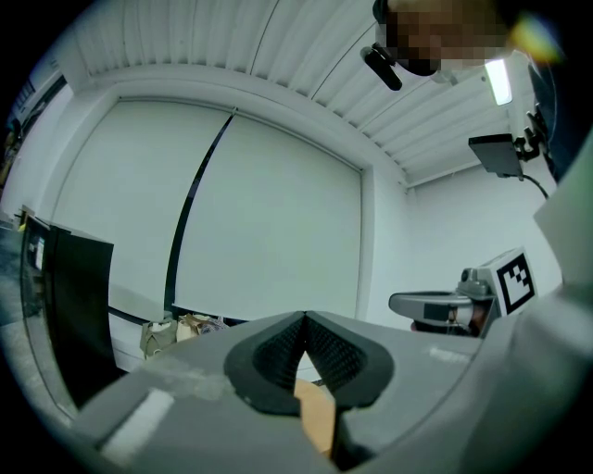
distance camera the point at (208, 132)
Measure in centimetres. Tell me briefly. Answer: The estimated depth of the point at (208, 132) from the camera is 98.6 cm.
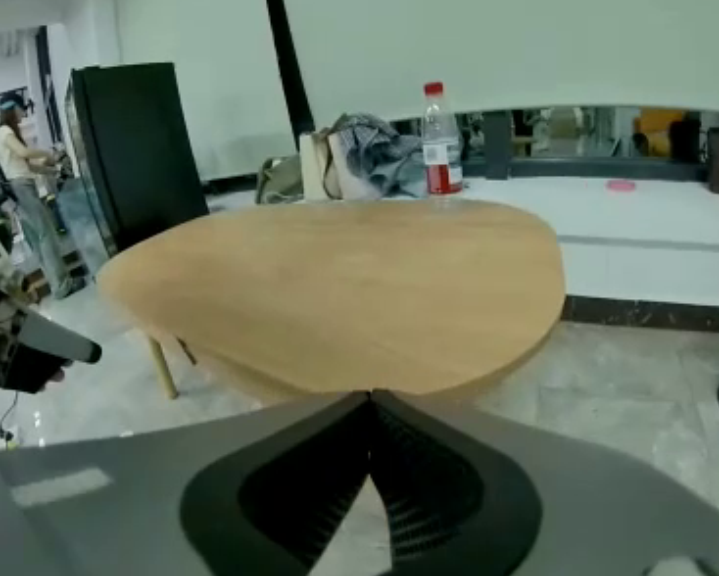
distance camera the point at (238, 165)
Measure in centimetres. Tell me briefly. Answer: The estimated depth of the point at (238, 165) from the camera is 148.8 cm.
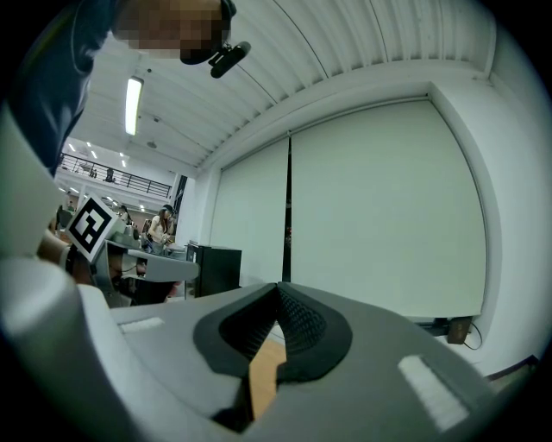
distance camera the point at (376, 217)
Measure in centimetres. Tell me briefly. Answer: The estimated depth of the point at (376, 217) from the camera is 86.8 cm.
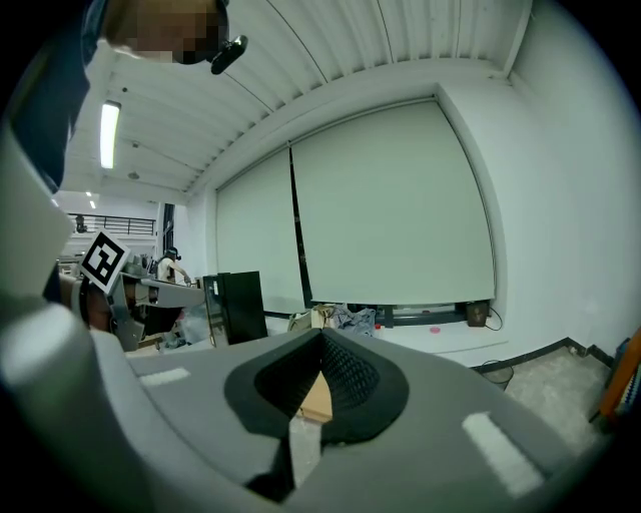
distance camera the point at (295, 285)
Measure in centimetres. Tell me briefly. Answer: The estimated depth of the point at (295, 285) from the camera is 164.2 cm.
